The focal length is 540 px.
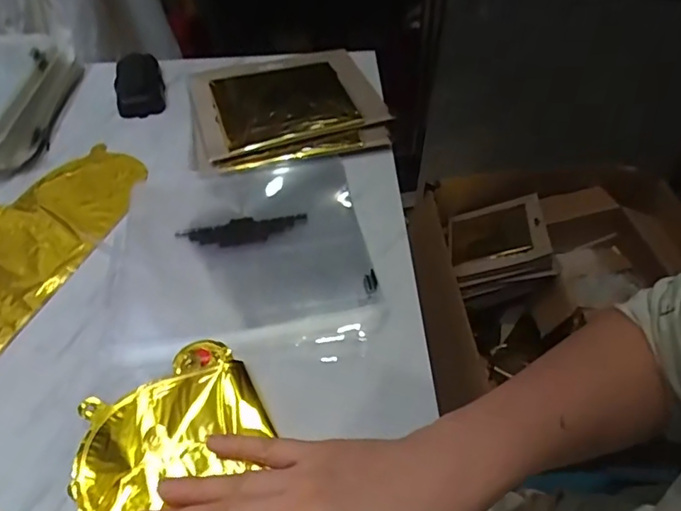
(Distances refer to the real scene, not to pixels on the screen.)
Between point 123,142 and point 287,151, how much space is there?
7.39 inches

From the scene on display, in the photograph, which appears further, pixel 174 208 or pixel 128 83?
pixel 128 83

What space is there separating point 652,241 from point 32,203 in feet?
3.17

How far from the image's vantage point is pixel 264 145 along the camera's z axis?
527 mm

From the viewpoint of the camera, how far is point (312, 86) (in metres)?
0.60

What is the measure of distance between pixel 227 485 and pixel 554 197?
84.7 centimetres

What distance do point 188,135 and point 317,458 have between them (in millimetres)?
380

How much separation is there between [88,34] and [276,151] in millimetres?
483

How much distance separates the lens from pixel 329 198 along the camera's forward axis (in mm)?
493

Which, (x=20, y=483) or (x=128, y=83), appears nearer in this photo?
(x=20, y=483)

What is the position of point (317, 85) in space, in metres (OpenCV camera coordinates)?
(-0.025, -0.189, 0.598)

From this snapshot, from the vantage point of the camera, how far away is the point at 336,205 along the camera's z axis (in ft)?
1.61

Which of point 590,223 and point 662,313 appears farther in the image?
point 590,223

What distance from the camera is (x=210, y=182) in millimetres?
512

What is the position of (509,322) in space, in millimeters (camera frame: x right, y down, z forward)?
(294, 117, 935)

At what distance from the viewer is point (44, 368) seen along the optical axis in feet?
1.27

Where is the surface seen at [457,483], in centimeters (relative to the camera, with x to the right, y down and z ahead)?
(6.2, 12.1, 28.6)

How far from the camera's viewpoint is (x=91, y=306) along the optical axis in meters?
0.42

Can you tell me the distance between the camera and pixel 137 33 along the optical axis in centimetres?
89.5

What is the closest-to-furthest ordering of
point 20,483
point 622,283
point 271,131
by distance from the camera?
point 20,483
point 271,131
point 622,283

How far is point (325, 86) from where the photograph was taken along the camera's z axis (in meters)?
0.59

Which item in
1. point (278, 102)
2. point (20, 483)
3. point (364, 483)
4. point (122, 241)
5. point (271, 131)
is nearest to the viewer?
point (364, 483)

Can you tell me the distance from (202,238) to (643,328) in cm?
34.9
